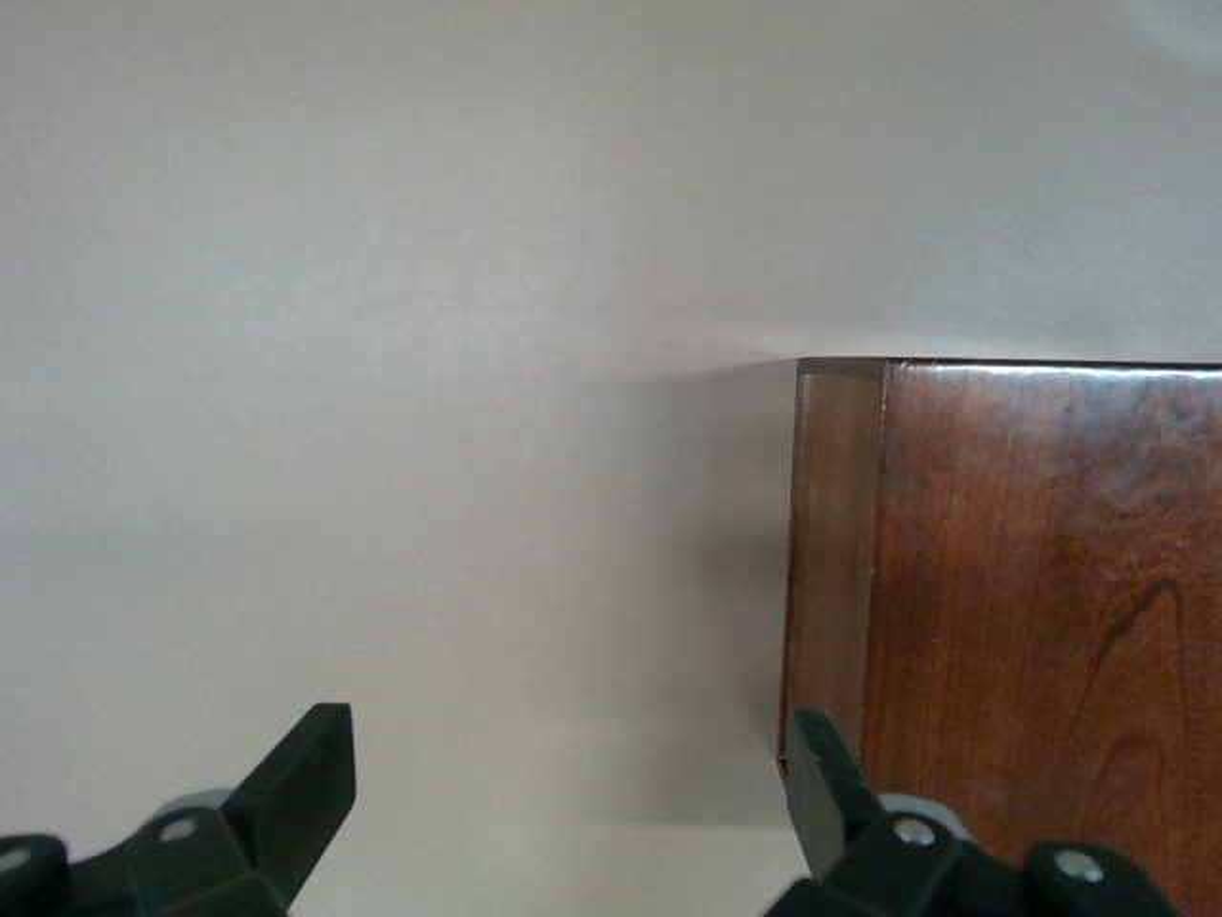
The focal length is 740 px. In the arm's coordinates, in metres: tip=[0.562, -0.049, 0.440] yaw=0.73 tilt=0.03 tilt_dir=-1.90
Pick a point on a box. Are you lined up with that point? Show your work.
Box: pixel (1011, 595)
Going straight down, the gripper lands at: (621, 485)
Gap right in the image: about 0.215 m
Gap up in the image: about -0.036 m
Image right, in the arm's axes = (cos(yaw), sin(yaw)) = (cos(0.73), sin(0.73)) = (0.745, 0.667)
Image up, in the arm's axes = (-sin(yaw), cos(yaw)) = (-0.667, 0.745)
Move = gap right * image right + gap up * image up = 0.215 * (0.745, 0.667) + (-0.036) * (-0.667, 0.745) = (0.184, 0.117) m
Goal = tip + move = (0.562, -0.049) + (0.184, 0.117) = (0.746, 0.068) m
Length of the move = sqrt(0.184^2 + 0.117^2) = 0.218 m
Lined up (within 0.02 m)? 0.218 >= 0.02, so no
